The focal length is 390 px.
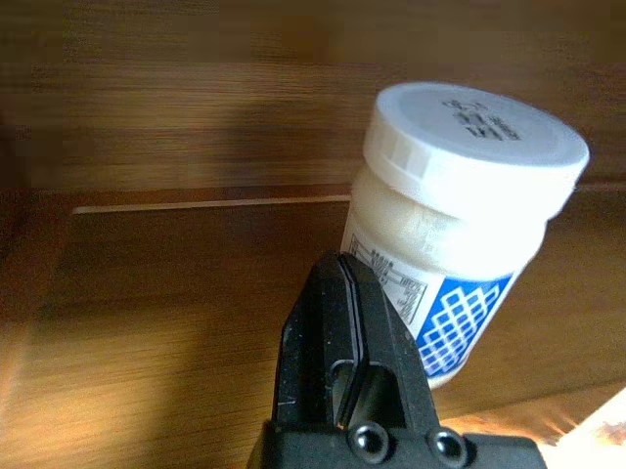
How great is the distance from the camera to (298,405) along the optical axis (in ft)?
0.213

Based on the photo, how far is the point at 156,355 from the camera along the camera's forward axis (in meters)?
0.150

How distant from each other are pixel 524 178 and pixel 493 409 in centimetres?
10.0

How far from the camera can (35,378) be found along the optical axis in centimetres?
13.9

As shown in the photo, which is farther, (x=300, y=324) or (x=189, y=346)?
(x=189, y=346)

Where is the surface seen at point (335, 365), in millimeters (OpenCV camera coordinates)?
(4, 23, 68)

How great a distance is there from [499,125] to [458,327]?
60 millimetres

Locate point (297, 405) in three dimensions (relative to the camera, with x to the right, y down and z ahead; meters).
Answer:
(-0.003, 0.029, 0.065)

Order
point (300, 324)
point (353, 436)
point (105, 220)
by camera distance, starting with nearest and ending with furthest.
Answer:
point (353, 436) → point (300, 324) → point (105, 220)

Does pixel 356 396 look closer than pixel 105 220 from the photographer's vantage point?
Yes

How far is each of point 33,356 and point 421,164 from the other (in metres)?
0.156

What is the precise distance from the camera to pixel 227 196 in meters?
0.231

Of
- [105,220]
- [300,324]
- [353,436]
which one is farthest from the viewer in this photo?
[105,220]

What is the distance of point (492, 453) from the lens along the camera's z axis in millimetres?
61

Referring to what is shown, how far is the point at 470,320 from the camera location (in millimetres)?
117

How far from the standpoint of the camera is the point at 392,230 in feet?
0.329

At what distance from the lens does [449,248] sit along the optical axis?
0.317 feet

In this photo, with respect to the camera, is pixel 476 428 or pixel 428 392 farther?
pixel 476 428

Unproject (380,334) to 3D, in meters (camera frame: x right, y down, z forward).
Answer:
(0.013, 0.019, 0.075)

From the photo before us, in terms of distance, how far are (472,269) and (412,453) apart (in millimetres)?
54

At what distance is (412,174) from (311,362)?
48mm

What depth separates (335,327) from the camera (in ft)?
0.243
